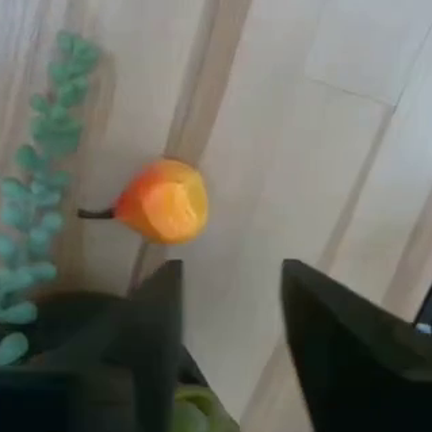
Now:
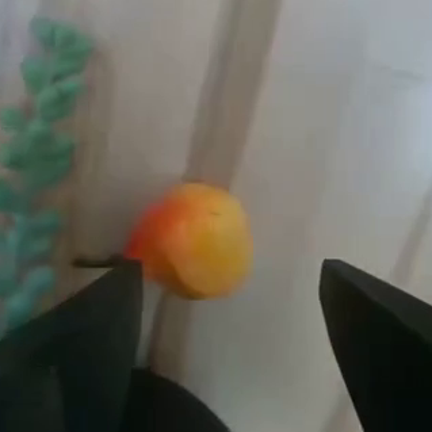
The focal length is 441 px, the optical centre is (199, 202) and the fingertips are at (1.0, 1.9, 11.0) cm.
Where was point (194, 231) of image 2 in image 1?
[164, 193]
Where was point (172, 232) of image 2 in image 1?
[151, 195]
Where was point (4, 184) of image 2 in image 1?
[31, 150]
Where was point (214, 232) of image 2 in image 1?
[179, 194]
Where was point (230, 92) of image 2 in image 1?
[201, 93]
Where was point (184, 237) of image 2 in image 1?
[159, 199]
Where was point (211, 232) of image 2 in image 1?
[177, 194]
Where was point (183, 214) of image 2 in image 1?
[160, 183]
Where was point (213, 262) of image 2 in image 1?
[178, 217]
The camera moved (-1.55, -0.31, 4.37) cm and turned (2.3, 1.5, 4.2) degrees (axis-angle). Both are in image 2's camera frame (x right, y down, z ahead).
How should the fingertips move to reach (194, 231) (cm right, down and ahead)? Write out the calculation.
In image 1: (164, 193)
Lens distortion: small
Without the rotation = (164, 193) rotated by (-2.3, -1.5, -4.2) degrees = (152, 214)
Shift in x = 152 - 194 = -42 px
Pixels from centre = 152 - 199 = -47 px
Depth = (focal length * move right - pixels from centre * move ahead) / shift = (441 * (-1.55) - (-47) * 4.37) / (-42) = (-683.55 - (-205.39)) / (-42) = -478.16 / (-42) = 11.4 cm
Right of the camera = (x - centre x) * depth / focal length = (194 - 199) * 11.4 / 441 = -0.1 cm
Down from the camera = (y - centre y) * depth / focal length = (231 - 202) * 11.4 / 441 = 0.7 cm
From the fingertips = (right, down, depth) - fingertips = (-0.1, 0.7, 11.4) - (1.0, 1.9, 11.0) = (-1.1, -1.2, 0.4) cm
Would closing now pinch that exact spot? maybe
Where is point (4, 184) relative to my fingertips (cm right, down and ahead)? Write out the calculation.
In image 1: (31, 150)
Lens distortion: small, but the point shifts too little to triangulate reliably
Depth by eye ≈ 12.0 cm
Right of the camera = (x - centre x) * depth / focal length = (4 - 199) * 12.0 / 441 = -5.3 cm
Down from the camera = (y - centre y) * depth / focal length = (184 - 202) * 12.0 / 441 = -0.5 cm
From the fingertips = (right, down, depth) - fingertips = (-5.3, -0.5, 12.0) - (1.0, 1.9, 11.0) = (-6.3, -2.4, 1.0) cm
Would closing now pinch that exact spot? no
